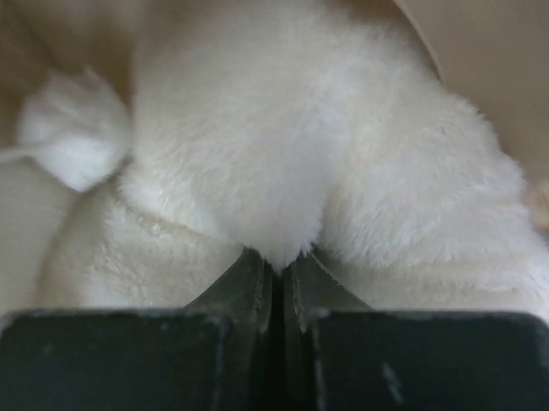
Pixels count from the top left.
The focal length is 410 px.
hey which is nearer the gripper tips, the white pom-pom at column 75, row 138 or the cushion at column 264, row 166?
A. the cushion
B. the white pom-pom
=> A
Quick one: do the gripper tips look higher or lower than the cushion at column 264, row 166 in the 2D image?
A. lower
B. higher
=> A
